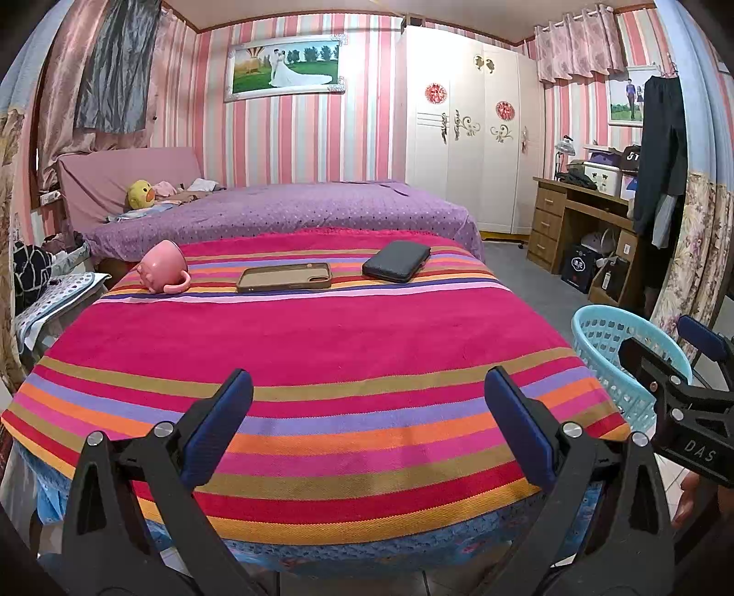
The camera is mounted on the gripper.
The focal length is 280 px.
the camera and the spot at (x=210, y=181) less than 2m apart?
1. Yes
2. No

2

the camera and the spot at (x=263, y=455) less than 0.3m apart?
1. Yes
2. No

1

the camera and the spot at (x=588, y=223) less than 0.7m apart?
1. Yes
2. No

2

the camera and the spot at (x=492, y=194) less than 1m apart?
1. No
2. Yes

1

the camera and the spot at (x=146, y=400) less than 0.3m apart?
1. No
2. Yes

2

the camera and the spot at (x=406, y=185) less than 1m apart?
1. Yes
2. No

2

